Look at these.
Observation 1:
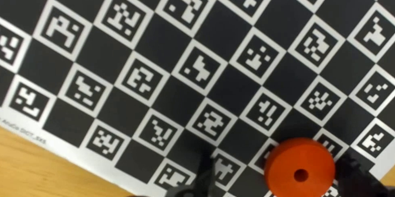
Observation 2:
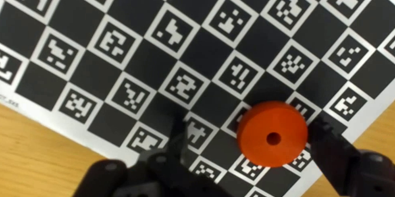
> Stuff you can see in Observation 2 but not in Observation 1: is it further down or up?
Down.
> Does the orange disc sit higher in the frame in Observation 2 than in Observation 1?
Yes.
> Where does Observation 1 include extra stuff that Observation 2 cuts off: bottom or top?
Top.
